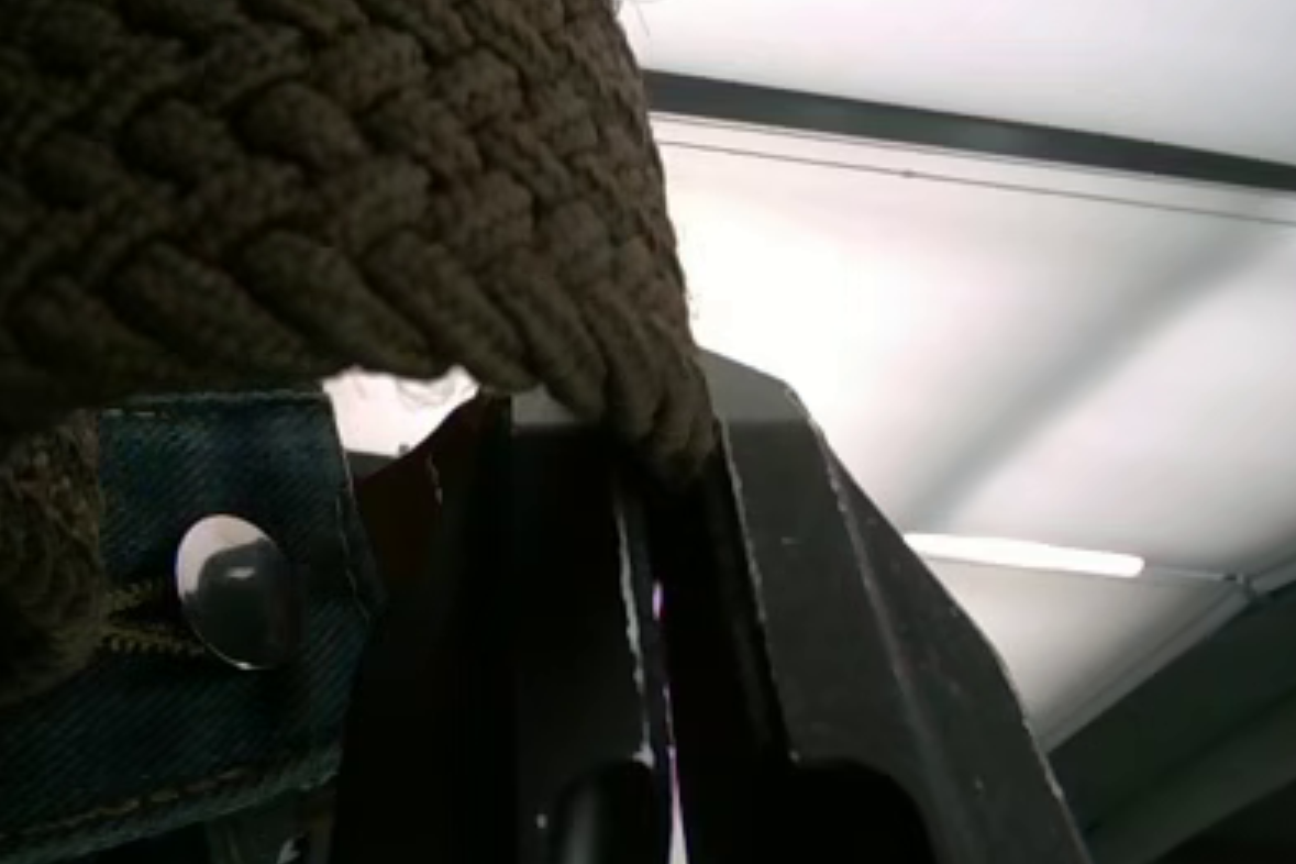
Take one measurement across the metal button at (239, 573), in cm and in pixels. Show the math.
Actual span ≈ 1.3 cm
Opposite edges: (239, 519), (239, 667)
Span in pixels = 667 − 519 = 148 px
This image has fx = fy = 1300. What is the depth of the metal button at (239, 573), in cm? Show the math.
Depth = focal length × actual span / span in pixels = 1300 × 1.3 / 148 = 11.4 cm
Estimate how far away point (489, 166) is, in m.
0.066
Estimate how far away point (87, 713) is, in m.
0.107
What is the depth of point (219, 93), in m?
0.065
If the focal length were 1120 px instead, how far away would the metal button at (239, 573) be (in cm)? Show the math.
Depth = focal length × actual span / span in pixels = 1120 × 1.3 / 148 = 9.8 cm
